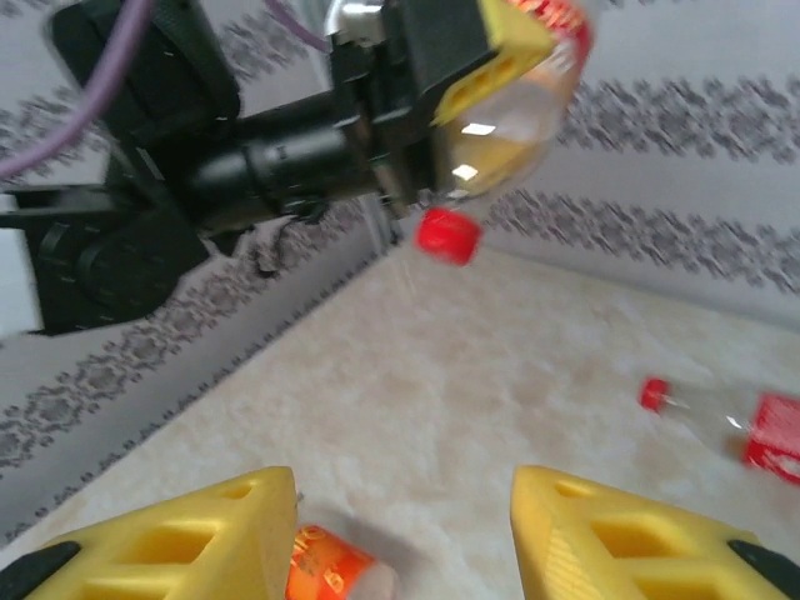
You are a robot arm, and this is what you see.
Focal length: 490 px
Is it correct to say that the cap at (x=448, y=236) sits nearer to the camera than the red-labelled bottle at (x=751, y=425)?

Yes

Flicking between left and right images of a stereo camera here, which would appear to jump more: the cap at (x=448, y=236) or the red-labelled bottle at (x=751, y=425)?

The cap

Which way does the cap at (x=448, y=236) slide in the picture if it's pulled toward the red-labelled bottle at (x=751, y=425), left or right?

Right

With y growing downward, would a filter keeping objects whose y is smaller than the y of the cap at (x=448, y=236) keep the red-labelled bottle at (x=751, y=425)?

No

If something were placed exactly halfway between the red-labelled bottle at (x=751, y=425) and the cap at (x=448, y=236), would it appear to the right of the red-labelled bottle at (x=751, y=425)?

No

